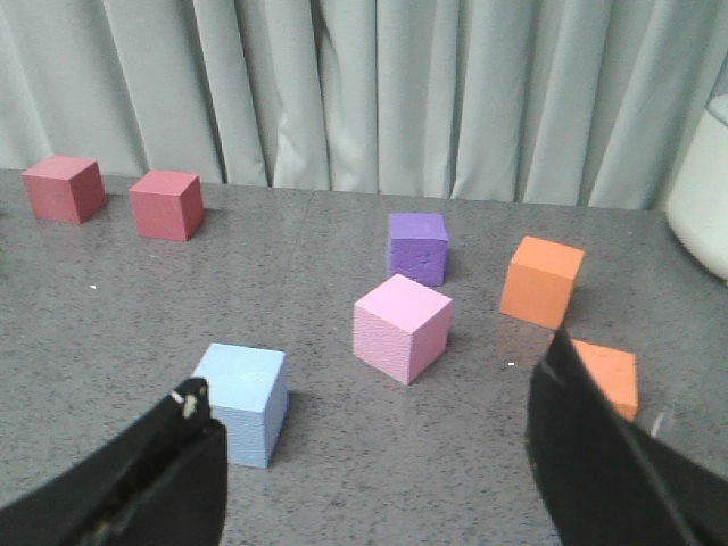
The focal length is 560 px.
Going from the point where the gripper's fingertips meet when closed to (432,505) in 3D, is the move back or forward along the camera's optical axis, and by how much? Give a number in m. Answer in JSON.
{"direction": "forward", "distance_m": 0.270}

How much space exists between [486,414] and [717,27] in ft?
1.785

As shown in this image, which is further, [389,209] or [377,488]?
[389,209]

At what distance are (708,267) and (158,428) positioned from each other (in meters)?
0.685

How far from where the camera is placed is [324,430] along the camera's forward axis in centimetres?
43.6

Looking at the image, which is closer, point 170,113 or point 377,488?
point 377,488

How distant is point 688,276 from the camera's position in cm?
63.8

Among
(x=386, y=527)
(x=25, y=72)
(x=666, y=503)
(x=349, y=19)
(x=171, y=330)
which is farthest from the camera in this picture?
(x=25, y=72)

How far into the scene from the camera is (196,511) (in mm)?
101

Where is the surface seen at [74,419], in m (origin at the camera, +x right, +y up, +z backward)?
(-0.221, -0.123, -0.438)

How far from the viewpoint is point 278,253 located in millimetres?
650

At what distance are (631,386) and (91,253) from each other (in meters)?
0.557

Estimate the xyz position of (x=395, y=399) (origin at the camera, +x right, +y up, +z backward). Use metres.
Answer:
(0.029, -0.116, -0.466)

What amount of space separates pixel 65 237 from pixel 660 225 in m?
0.741

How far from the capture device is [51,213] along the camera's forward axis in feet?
2.247

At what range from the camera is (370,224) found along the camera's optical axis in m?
0.715

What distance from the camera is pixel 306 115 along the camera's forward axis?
2.407 ft

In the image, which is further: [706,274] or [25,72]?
[25,72]

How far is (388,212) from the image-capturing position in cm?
74.4

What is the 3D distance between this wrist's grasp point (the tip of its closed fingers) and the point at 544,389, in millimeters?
34

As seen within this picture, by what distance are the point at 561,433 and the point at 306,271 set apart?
0.533 meters

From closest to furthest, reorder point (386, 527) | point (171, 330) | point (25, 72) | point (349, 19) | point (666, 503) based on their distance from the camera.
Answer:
point (666, 503), point (386, 527), point (171, 330), point (349, 19), point (25, 72)

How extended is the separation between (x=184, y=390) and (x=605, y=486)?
2.82 inches

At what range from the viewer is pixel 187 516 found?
0.097 metres

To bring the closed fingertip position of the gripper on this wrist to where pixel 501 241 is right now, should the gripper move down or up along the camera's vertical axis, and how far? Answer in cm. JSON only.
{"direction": "up", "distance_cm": 5.4}

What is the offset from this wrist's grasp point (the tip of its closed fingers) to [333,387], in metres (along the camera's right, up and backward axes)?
(-0.026, -0.076, -0.358)

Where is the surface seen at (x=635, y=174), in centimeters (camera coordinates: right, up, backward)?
(36.6, 11.4, -75.3)
